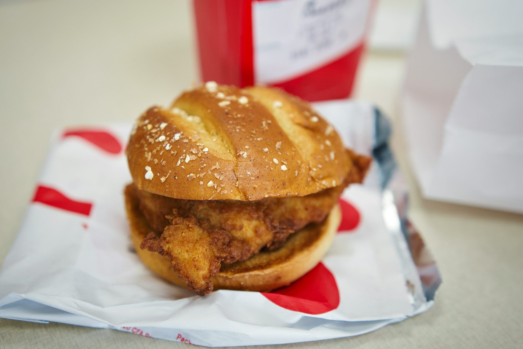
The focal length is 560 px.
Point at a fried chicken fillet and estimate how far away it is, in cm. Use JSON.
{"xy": [234, 178], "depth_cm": 25.4}
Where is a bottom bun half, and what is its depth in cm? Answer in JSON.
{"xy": [257, 264], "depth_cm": 27.6}
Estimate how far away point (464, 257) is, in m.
0.333
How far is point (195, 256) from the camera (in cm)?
25.4
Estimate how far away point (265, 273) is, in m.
0.269
